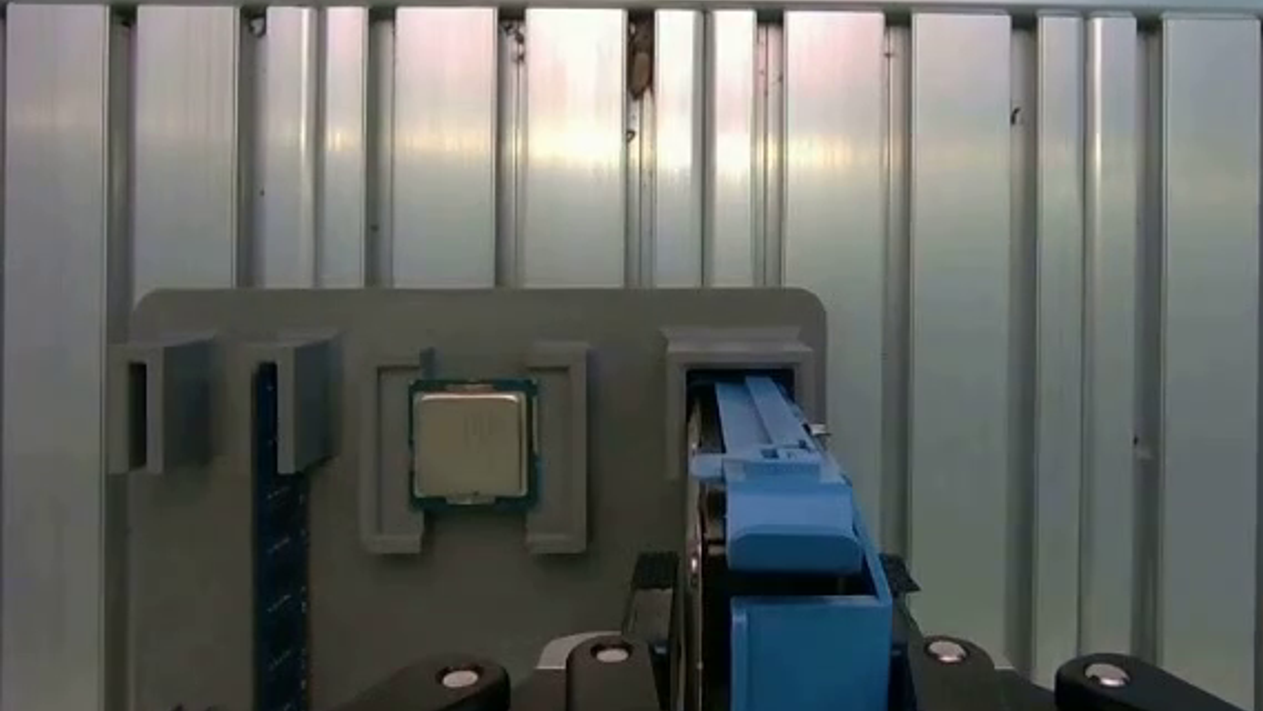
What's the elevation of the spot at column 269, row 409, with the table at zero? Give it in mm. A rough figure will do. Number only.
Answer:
32
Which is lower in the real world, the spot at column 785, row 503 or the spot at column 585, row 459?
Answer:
spot at column 585, row 459
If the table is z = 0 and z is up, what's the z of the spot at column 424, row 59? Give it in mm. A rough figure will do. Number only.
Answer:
0
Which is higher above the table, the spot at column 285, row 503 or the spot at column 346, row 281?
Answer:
spot at column 285, row 503
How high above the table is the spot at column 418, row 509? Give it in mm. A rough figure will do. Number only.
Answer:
18
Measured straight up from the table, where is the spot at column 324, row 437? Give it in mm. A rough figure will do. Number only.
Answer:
16
